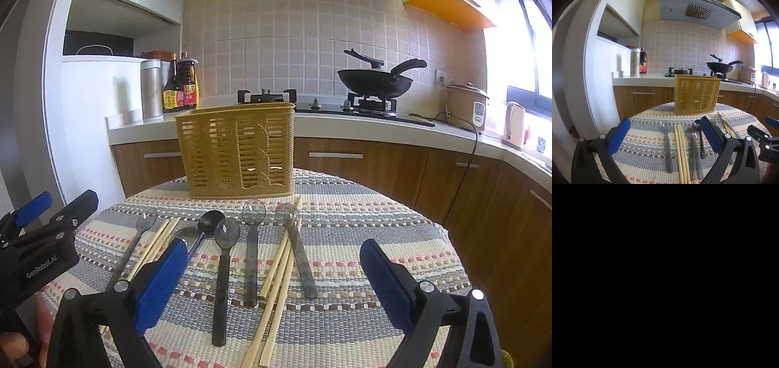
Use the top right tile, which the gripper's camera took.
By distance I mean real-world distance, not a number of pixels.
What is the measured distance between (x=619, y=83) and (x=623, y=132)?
1.600 ft

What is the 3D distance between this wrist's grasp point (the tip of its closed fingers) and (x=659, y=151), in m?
0.108

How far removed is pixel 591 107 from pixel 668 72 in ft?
2.243

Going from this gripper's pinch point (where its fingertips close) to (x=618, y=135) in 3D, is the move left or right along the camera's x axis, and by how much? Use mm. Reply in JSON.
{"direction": "left", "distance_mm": 49}

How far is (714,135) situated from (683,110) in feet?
0.827

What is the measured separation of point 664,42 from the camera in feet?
3.087

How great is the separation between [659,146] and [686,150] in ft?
0.222

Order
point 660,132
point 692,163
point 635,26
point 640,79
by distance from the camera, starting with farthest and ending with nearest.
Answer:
point 635,26
point 640,79
point 660,132
point 692,163

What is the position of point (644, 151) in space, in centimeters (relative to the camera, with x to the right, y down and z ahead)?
(-4.9, 13.6, 16.8)

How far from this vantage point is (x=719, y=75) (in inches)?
29.12

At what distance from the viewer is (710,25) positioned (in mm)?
808

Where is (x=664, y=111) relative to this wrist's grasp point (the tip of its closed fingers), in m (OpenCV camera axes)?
(-0.003, 0.039, 0.219)

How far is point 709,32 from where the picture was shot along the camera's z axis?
0.864 metres

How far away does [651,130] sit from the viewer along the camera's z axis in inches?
9.55

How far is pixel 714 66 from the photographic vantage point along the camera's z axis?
27.81 inches

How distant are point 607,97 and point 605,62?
209mm

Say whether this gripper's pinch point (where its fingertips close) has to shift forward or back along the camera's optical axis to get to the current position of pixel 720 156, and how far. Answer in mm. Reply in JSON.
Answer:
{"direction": "back", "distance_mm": 90}

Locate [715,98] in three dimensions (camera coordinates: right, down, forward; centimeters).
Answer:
(20.5, 1.9, 31.3)

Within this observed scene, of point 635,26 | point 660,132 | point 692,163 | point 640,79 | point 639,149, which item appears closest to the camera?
point 692,163

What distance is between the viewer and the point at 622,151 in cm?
15.7

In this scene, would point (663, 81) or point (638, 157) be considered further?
point (663, 81)

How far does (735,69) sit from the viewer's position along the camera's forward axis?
3.257 feet

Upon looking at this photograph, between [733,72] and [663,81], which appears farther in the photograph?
[733,72]

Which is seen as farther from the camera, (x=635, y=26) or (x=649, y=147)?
(x=635, y=26)

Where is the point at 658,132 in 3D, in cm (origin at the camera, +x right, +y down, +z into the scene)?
(-2.1, 11.3, 23.5)

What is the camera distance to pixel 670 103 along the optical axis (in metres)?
0.424

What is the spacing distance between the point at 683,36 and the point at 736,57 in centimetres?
88.8
